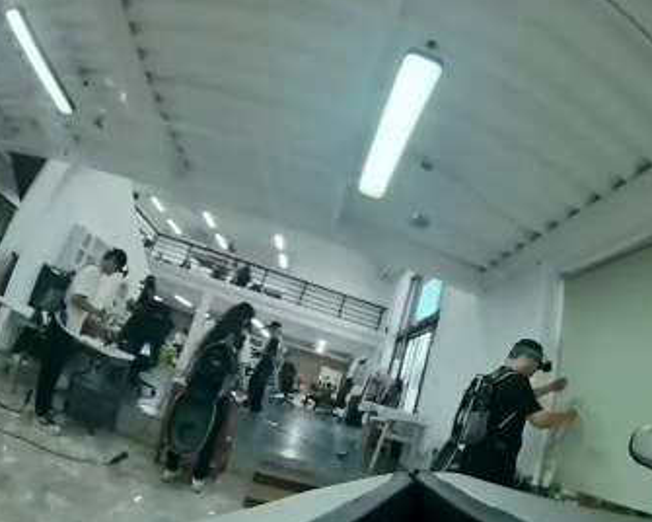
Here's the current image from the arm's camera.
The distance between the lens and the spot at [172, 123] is 272.8 cm.
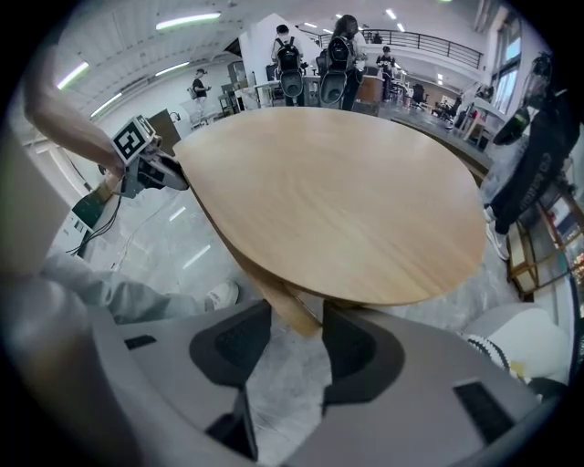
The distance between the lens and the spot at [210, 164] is 17.8 cm.
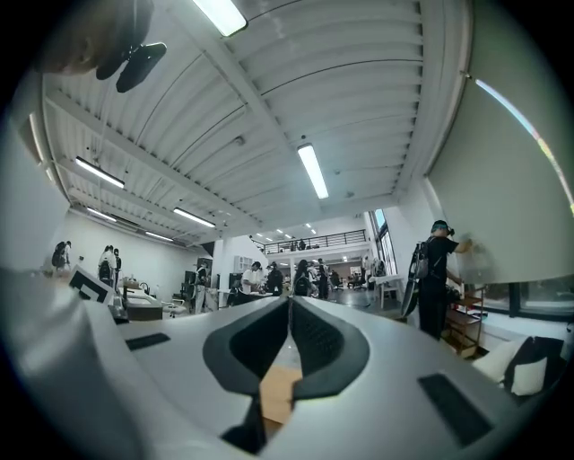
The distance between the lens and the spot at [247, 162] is 192.9 cm.
